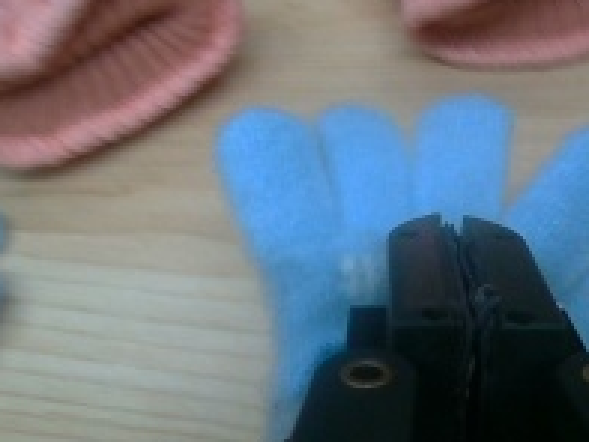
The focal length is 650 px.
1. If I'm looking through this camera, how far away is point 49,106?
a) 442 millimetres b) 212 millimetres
b) 212 millimetres
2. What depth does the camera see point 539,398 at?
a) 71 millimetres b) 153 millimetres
a) 71 millimetres
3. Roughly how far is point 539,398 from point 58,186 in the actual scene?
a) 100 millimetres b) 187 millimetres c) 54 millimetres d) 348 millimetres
b) 187 millimetres
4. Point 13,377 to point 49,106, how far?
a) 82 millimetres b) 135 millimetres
a) 82 millimetres
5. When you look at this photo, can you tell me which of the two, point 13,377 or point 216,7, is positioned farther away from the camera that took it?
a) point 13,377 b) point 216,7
b) point 216,7
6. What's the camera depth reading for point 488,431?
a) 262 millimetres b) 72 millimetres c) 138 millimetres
b) 72 millimetres
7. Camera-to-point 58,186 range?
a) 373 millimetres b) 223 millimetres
b) 223 millimetres
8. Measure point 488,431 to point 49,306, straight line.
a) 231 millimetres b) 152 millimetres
b) 152 millimetres
